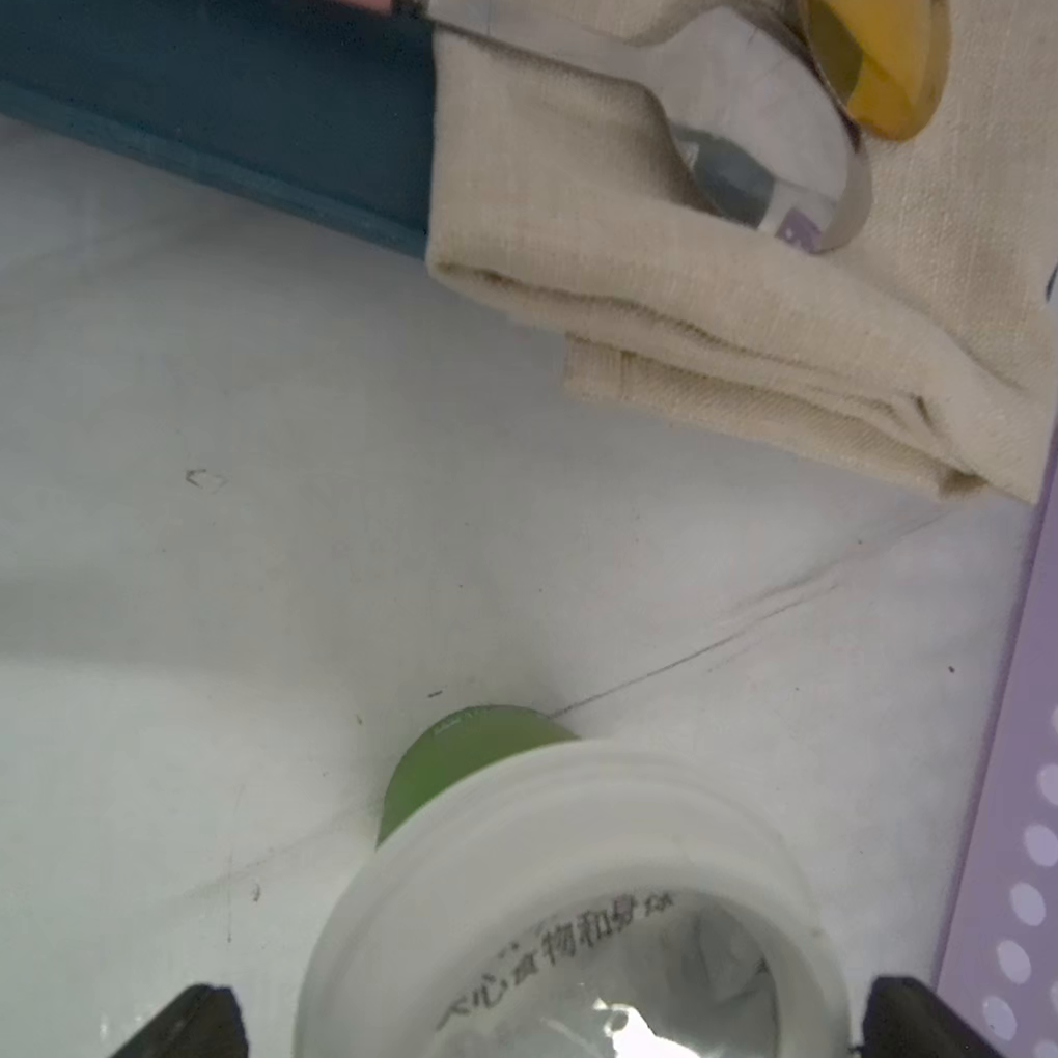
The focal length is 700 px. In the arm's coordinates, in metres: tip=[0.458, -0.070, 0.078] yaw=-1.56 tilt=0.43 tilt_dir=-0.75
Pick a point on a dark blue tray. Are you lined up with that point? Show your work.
Dark blue tray: at (203, 105)
Going straight down, the gripper lands at: (445, 817)
Error right in the picture ~ -0.039 m
Error up in the picture ~ 0.122 m
Picture right, in the arm's axes = (cos(yaw), sin(yaw)) = (cos(-1.56), sin(-1.56)) = (0.011, -1.000)
Picture up, in the arm's axes = (-sin(yaw), cos(yaw)) = (1.000, 0.011)
Move = error right * picture right + error up * picture up = -0.039 * (0.011, -1.000) + 0.122 * (1.000, 0.011) = (0.122, 0.040) m
Goal = tip + move = (0.458, -0.070) + (0.122, 0.040) = (0.580, -0.030) m
Length of the move = sqrt(0.122**2 + 0.040**2) = 0.128 m
Lined up (within 0.02 m)? 0.128 >= 0.02, so no
